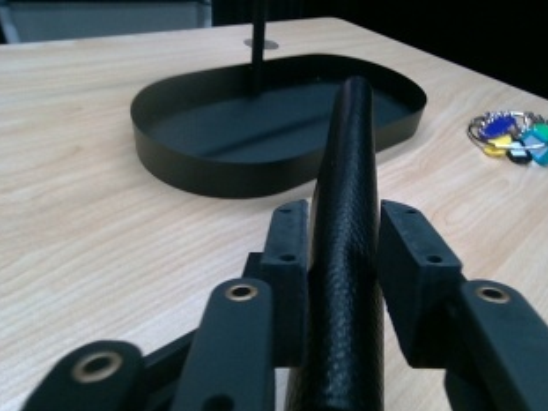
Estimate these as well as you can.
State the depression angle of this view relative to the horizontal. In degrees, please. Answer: 39°.
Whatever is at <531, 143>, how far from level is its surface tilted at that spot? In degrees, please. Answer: 29°.
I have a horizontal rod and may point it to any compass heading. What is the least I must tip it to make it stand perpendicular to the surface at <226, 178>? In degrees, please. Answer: 1°.
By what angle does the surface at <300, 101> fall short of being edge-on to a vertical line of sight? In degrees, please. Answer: 89°.
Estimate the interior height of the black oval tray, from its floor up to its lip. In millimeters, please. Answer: 29 mm.
